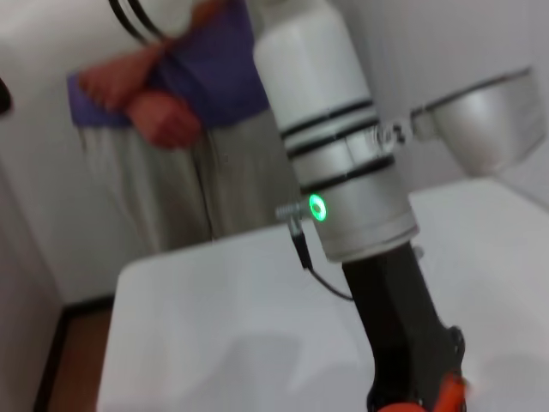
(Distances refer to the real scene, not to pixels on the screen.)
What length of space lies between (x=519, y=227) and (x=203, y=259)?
1.332 ft

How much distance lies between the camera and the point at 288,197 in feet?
3.528

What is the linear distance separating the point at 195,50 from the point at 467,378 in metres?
0.676

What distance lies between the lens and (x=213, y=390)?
0.495 metres

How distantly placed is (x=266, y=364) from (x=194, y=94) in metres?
0.560

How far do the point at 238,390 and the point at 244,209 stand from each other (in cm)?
61.3

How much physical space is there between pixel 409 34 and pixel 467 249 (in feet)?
1.410

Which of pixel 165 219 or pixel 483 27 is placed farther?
pixel 165 219

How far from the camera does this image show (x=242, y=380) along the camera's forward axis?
1.630ft

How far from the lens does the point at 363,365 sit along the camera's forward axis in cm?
48.3

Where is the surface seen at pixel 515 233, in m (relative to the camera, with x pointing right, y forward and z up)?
(0.285, 0.633, -0.032)

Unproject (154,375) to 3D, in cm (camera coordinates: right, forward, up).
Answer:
(-12.7, 53.0, -17.0)

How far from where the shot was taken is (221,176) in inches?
40.62

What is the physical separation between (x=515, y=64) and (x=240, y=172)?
0.538 m

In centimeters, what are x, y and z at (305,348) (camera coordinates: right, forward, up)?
(2.5, 51.7, -14.1)

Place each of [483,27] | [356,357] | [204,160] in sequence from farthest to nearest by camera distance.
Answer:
[204,160]
[483,27]
[356,357]

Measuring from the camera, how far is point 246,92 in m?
0.937

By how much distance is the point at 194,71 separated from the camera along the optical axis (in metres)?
0.901

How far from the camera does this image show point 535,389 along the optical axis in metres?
0.426

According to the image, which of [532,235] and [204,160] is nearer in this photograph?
[532,235]

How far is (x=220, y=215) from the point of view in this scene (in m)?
1.081

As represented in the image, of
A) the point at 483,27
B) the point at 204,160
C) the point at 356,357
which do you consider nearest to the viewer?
the point at 356,357
